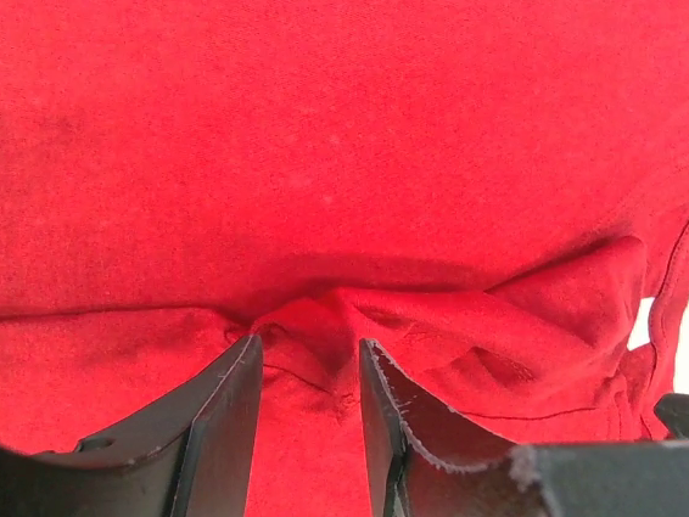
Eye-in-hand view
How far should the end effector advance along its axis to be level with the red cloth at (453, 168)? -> Depth-wise, along the approach, the red cloth at (453, 168) lies in front of the fingers by 82 millimetres.
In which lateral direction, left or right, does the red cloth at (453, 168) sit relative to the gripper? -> For alignment with the red cloth at (453, 168), the direction of travel is right.
